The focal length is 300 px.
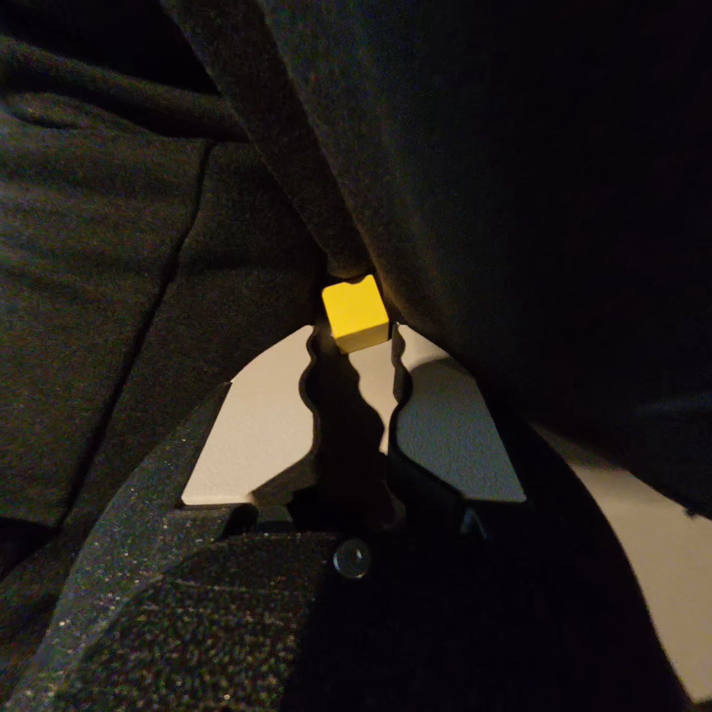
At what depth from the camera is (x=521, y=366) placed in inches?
2.94

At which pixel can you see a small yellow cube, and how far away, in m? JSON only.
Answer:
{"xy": [354, 314], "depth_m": 0.123}

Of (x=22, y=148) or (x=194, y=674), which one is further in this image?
(x=22, y=148)

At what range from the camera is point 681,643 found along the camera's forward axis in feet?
0.369

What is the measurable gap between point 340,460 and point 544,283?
0.116m

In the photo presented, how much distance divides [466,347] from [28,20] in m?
0.133

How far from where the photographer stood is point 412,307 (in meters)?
0.097

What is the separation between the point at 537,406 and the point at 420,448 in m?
0.040

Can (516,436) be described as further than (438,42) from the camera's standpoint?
Yes

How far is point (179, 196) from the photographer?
0.093m

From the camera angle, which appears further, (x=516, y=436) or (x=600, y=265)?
(x=516, y=436)

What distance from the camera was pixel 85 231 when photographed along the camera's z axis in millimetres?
87

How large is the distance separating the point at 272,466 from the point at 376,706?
0.042 m

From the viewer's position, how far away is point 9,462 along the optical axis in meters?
0.087

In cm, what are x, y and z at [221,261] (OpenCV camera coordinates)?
(-4.5, -3.2, 10.1)

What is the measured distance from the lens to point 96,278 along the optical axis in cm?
8.9

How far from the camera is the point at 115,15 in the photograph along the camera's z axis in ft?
0.226

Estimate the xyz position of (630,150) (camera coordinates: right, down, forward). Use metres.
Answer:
(0.033, -0.025, 0.036)
